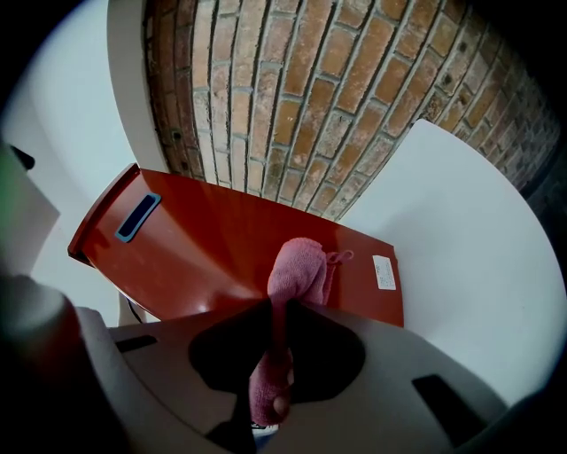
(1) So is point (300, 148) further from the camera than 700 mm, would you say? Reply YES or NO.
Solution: NO
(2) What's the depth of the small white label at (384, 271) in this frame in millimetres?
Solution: 163
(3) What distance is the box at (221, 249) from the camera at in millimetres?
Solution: 133
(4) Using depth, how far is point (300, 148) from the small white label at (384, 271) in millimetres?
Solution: 334
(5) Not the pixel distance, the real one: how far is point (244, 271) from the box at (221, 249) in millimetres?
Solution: 34
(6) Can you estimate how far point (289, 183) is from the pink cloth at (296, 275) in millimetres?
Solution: 370
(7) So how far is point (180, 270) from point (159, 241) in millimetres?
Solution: 47
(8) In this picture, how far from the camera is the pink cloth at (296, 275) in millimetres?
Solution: 103
